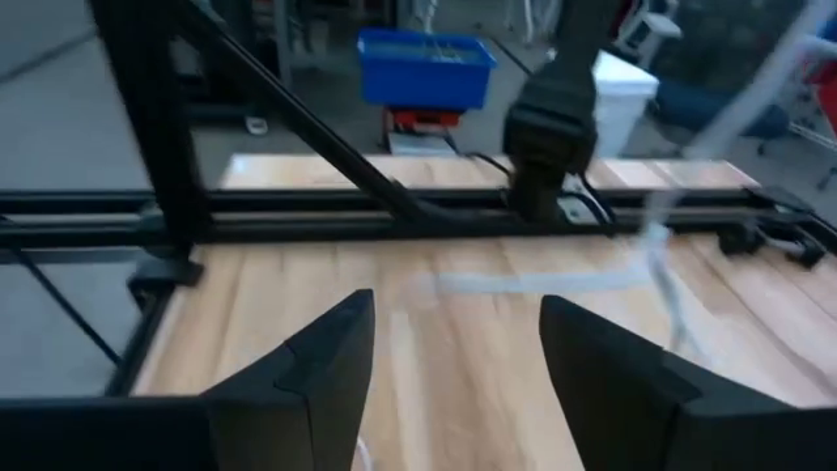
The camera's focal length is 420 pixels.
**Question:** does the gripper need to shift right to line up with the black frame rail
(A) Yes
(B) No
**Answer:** B

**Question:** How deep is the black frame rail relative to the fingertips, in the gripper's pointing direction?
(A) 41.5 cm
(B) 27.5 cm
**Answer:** B

